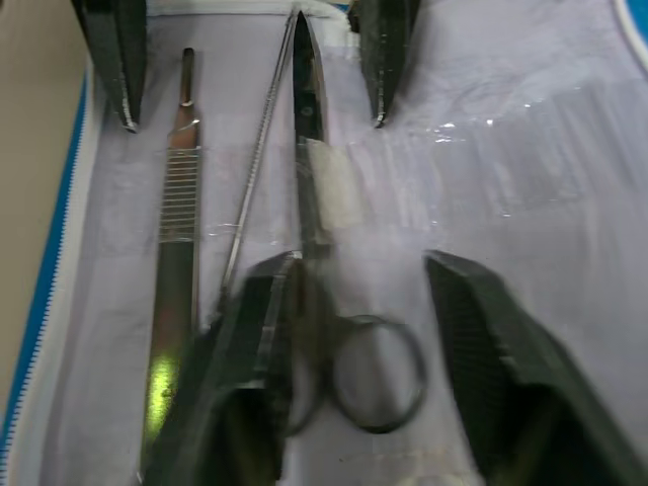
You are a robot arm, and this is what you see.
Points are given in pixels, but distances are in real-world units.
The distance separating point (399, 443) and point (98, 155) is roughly 110 mm.
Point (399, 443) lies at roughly 90 mm from the camera.
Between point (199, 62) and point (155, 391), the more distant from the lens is point (199, 62).
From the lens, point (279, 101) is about 124 mm away.
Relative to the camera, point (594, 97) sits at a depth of 114 mm.
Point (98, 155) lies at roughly 112 mm from the camera.
